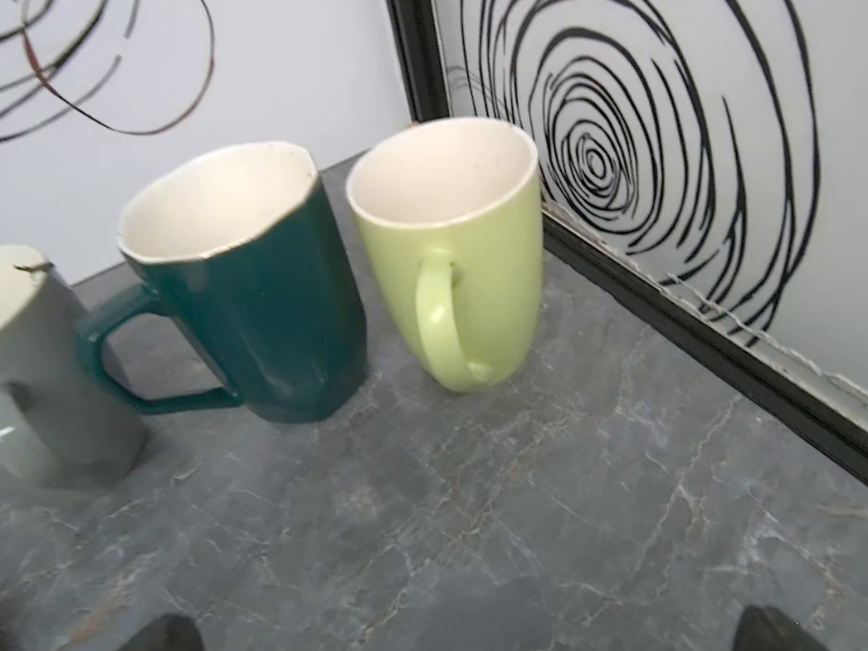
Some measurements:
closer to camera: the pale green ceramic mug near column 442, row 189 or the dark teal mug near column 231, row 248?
the dark teal mug
